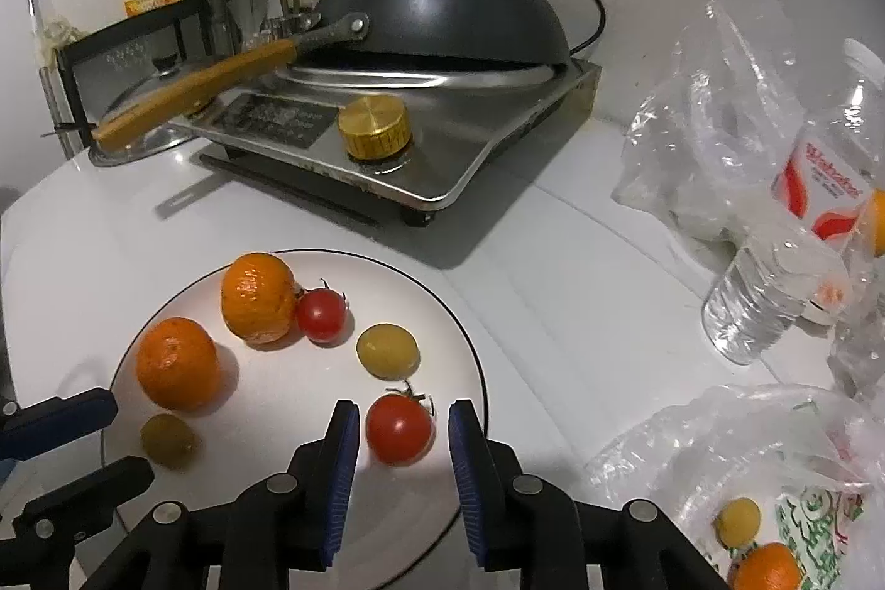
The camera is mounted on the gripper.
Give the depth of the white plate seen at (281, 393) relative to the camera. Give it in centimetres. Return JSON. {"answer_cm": 17.7}
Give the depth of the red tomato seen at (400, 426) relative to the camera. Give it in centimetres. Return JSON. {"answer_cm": 14.3}
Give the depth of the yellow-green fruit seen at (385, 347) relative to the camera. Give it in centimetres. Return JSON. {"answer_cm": 16.9}
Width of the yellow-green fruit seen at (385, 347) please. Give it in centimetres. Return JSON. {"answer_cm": 2.8}
